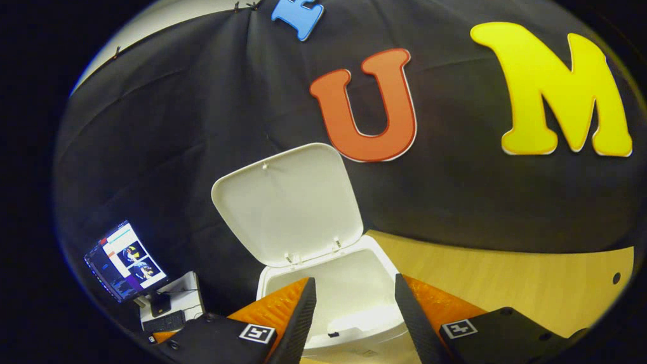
Input: Looking at this photo, what's the depth of the surface at column 355, row 178?
Output: 59.9 cm
Input: Looking at this photo, what's the depth of the surface at column 260, row 55?
Output: 65.0 cm
Input: Looking at this photo, what's the depth of the surface at column 438, row 237?
Output: 49.2 cm
